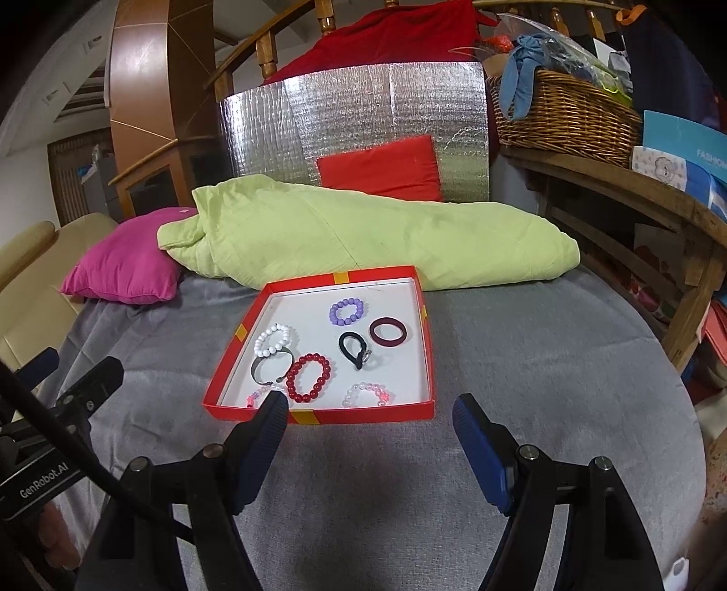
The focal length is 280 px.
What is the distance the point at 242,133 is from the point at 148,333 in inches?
32.51

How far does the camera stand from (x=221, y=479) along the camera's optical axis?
0.206 feet

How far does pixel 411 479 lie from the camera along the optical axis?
0.21m

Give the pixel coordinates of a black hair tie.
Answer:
(354, 348)

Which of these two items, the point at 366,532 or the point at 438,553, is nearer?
the point at 438,553

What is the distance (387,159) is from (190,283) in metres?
0.72

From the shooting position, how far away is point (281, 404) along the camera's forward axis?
108mm

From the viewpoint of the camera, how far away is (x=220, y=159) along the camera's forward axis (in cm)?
88.0

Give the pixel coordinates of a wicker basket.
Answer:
(563, 113)

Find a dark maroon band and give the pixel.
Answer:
[387, 332]

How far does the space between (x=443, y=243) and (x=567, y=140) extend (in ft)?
1.48

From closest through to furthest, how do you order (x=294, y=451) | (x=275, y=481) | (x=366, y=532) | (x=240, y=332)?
(x=366, y=532), (x=275, y=481), (x=294, y=451), (x=240, y=332)

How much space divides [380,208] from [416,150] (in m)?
0.53

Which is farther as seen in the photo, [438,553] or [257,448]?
[438,553]

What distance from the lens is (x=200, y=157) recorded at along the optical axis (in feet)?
2.57

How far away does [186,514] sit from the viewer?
0.18 metres

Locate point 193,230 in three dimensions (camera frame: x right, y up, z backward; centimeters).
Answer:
(-37.4, 19.1, -49.0)

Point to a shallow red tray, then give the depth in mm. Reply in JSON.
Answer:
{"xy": [429, 350], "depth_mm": 294}

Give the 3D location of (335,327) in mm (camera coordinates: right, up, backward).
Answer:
(-47, -10, -394)

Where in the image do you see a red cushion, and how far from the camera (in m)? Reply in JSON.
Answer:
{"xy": [381, 168], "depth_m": 0.837}

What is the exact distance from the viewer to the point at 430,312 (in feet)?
1.34

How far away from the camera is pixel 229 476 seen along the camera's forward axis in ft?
0.21

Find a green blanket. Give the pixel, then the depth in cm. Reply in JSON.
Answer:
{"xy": [364, 236], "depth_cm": 45.0}
